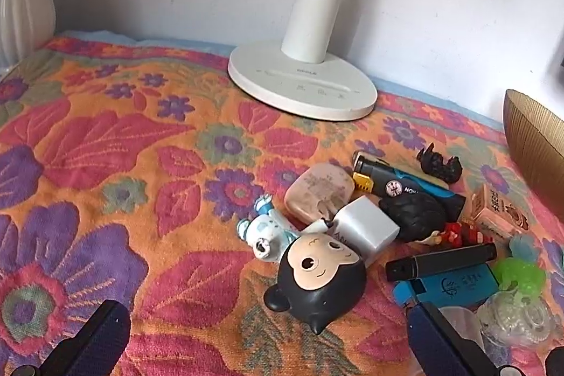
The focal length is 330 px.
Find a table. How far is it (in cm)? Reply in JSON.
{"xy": [0, 182], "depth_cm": 15.4}
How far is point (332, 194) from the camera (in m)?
0.199
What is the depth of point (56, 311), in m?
0.121
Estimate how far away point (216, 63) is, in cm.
31.8
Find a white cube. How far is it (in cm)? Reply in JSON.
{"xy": [370, 234], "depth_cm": 16.1}
